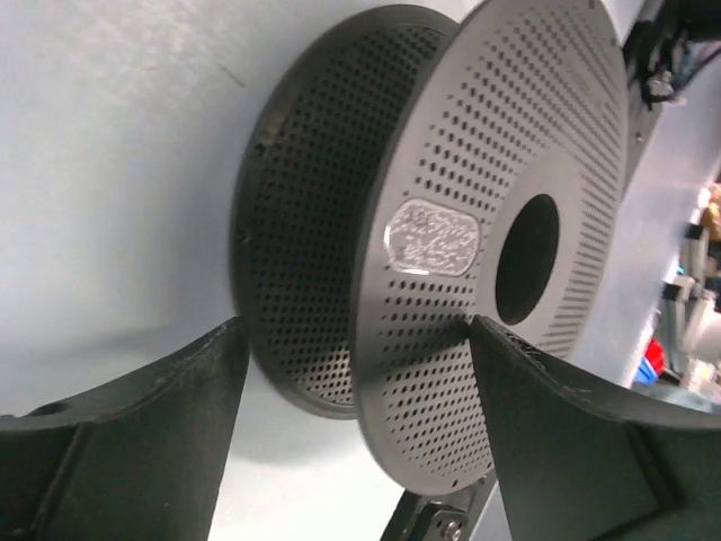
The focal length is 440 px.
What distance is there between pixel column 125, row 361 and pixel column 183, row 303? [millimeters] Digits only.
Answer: 25
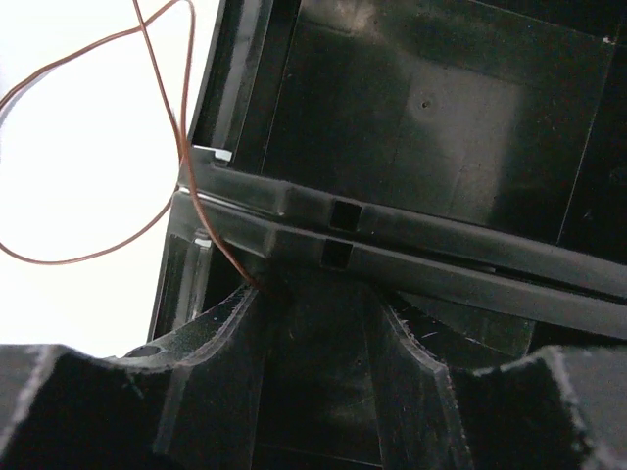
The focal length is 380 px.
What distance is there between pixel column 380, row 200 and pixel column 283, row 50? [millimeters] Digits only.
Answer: 75
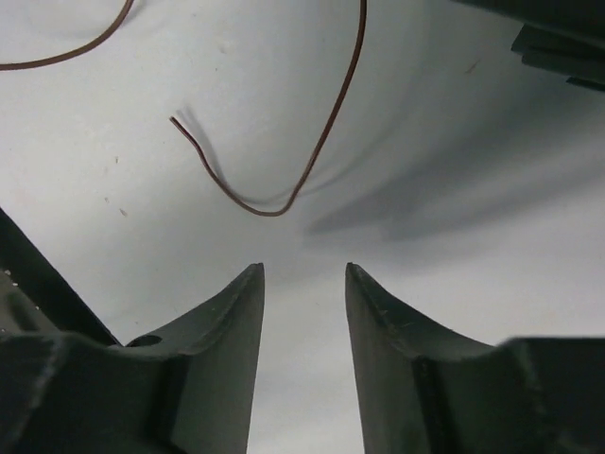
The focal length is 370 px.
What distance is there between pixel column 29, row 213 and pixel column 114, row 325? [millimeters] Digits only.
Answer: 73
